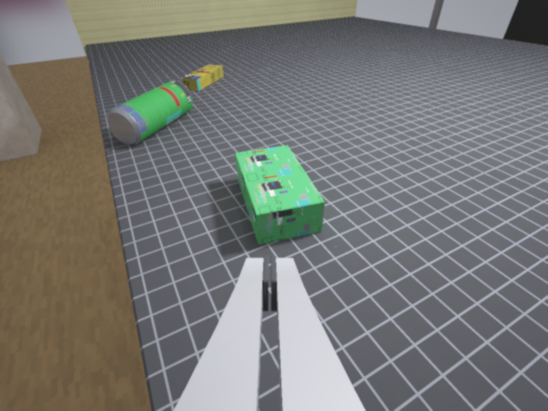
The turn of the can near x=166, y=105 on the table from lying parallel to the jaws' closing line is 69°.
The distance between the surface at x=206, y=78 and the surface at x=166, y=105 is 22cm.
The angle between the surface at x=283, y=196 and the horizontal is 0°.
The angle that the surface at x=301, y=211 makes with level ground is 89°.
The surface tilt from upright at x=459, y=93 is 90°.
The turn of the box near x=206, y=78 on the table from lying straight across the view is 70°.
